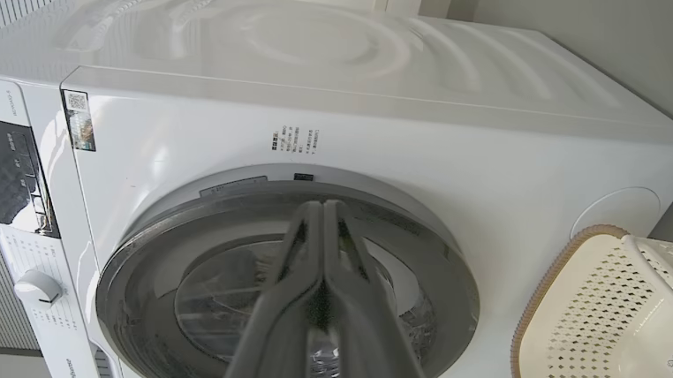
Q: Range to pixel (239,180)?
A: approx. 44.7 cm
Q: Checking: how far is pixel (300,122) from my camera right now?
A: approx. 44.0 cm
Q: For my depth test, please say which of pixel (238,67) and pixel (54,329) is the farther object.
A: pixel (54,329)
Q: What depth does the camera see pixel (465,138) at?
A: approx. 46.7 cm
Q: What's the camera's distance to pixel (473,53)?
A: approx. 68.3 cm
